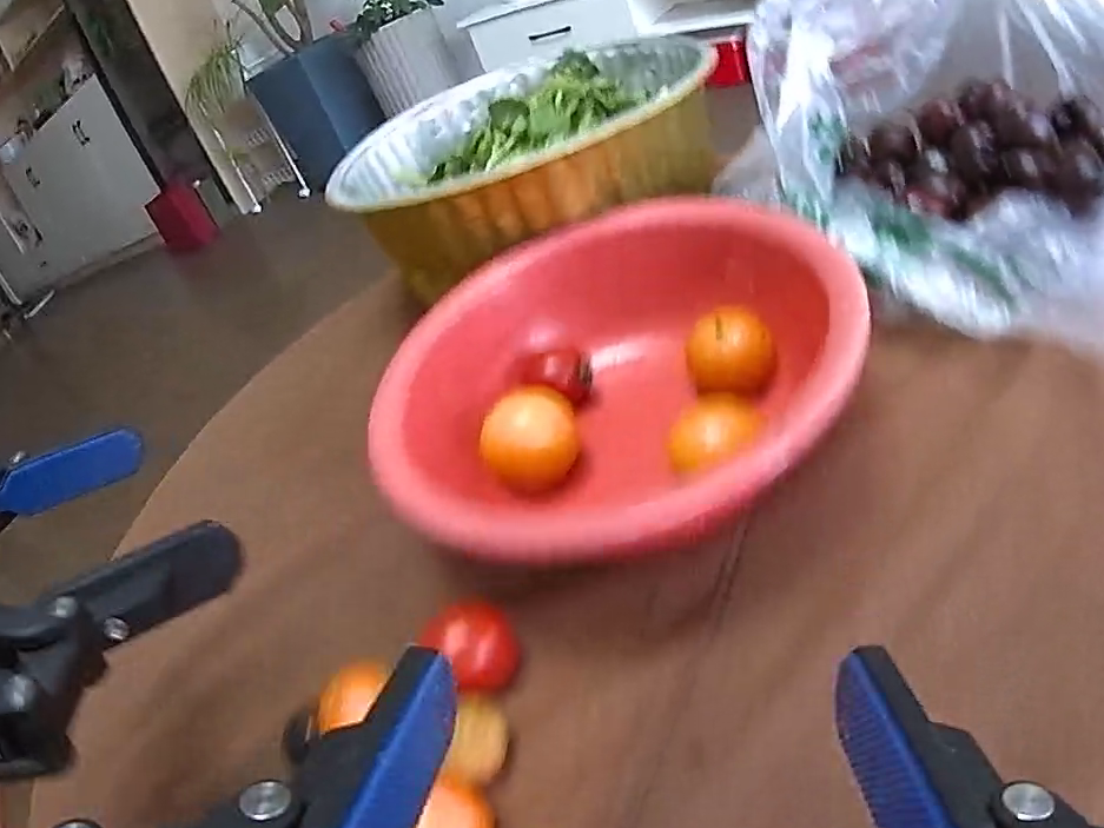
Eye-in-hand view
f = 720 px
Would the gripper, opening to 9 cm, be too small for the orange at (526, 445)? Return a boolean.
False
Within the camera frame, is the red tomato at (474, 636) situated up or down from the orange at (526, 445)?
Down.
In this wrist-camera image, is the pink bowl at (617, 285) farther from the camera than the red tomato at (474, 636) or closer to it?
Farther.
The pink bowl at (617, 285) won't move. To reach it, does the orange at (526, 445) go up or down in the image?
Up.
